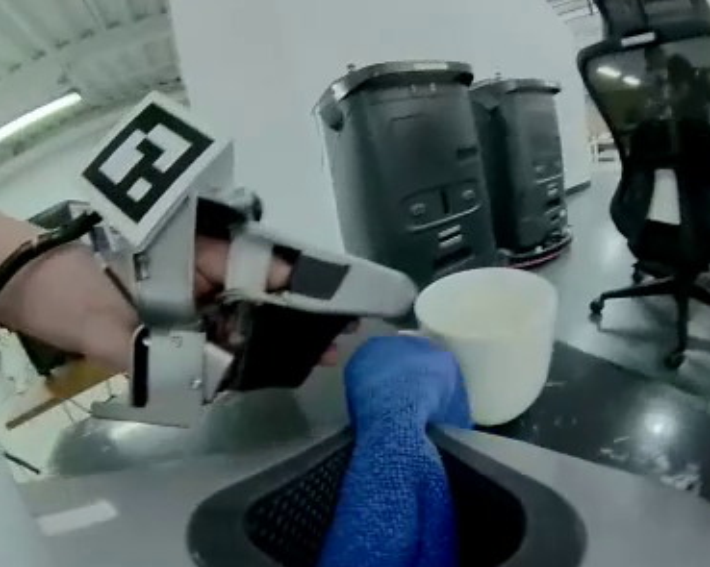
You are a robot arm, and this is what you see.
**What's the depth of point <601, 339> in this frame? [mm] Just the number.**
824

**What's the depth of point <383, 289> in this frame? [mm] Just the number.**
161

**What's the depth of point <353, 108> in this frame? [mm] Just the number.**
859

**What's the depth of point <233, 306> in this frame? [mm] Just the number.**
168

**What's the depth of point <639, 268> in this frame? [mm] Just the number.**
971

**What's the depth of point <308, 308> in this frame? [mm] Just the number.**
149

